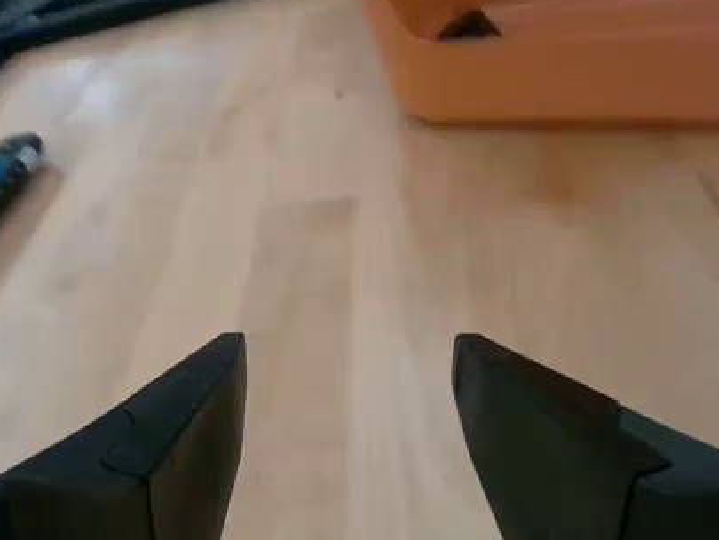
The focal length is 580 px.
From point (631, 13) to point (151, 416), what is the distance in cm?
33.4

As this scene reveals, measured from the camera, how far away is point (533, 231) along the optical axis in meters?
0.235

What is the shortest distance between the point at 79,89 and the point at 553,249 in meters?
0.375

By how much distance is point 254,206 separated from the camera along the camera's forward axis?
11.13 inches

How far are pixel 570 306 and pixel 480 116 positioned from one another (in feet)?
0.358

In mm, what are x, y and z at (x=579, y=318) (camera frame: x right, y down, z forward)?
(75, 17, 205)

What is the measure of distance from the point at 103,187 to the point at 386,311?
200 millimetres

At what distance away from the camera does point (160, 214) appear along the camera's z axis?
296mm

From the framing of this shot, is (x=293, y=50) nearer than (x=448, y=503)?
No

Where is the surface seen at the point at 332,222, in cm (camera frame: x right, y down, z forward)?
(-1.3, -2.2, 26.4)

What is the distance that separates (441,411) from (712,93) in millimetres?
170

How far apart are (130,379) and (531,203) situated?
18.0 centimetres

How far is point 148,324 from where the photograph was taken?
0.807 ft

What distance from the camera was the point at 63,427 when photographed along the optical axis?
0.716 feet

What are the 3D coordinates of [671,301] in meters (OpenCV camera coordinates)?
(0.105, 0.010, 0.203)

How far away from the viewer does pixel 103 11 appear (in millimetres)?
485

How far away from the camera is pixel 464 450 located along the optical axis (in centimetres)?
18.2

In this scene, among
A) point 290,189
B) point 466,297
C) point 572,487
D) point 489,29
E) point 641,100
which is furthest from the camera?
point 489,29

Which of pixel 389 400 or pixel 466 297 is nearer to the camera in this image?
pixel 389 400

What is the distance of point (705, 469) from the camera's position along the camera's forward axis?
0.203 feet

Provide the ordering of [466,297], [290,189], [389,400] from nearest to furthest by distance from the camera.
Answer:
[389,400] < [466,297] < [290,189]

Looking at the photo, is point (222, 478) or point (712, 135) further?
point (712, 135)

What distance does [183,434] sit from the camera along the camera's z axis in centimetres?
6.4
